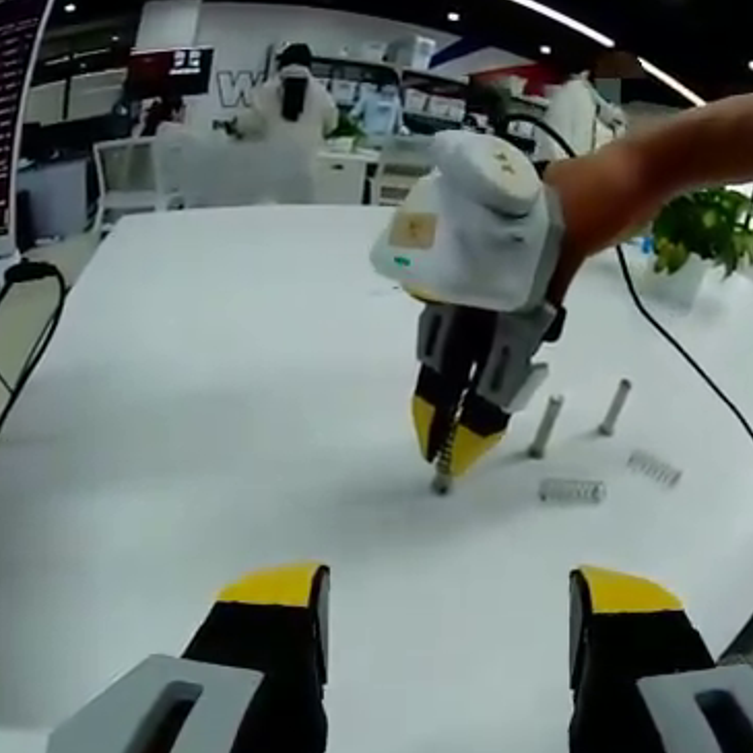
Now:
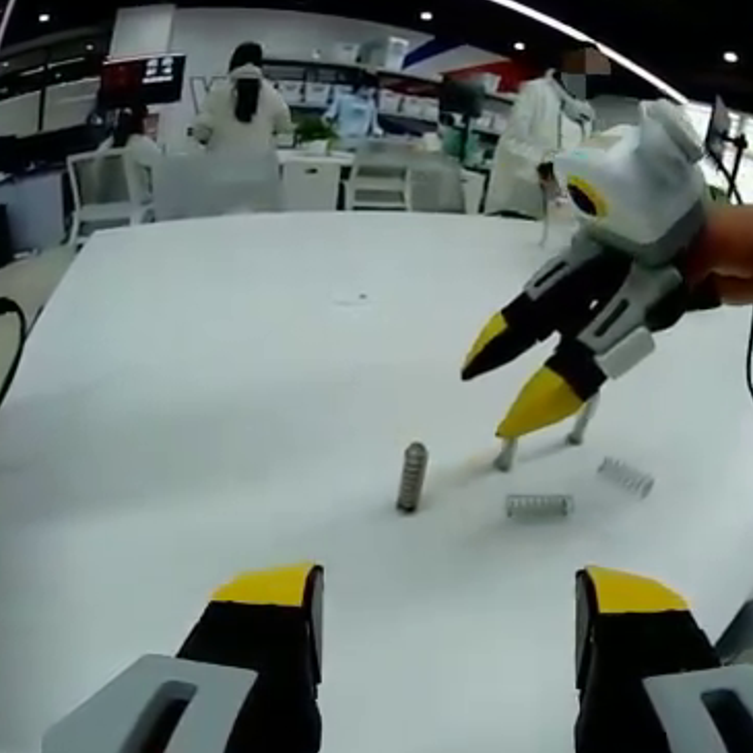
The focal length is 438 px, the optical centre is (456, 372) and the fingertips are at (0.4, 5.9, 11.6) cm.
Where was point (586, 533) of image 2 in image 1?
[615, 519]
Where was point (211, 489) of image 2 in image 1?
[233, 472]
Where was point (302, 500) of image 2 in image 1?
[326, 483]
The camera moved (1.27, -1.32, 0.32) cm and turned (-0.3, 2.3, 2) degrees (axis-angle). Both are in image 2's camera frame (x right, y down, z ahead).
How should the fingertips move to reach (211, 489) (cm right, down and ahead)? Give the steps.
Match in image 1: (233, 472)
Lens distortion: too large to triangulate
Depth ≈ 27.4 cm
Right of the camera ≈ -17.8 cm
Down from the camera ≈ 8.6 cm
Offset = (right, down, depth) − fingertips = (-17.8, 8.6, 27.4) − (0.4, 5.9, 11.6) = (-18.2, 2.7, 15.8) cm
Between the fingers? no
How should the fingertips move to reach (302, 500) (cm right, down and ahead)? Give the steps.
Match in image 1: (326, 483)
Lens distortion: too large to triangulate
Depth ≈ 28.8 cm
Right of the camera ≈ -11.0 cm
Down from the camera ≈ 9.1 cm
Offset = (right, down, depth) − fingertips = (-11.0, 9.1, 28.8) − (0.4, 5.9, 11.6) = (-11.4, 3.2, 17.2) cm
Between the fingers? no
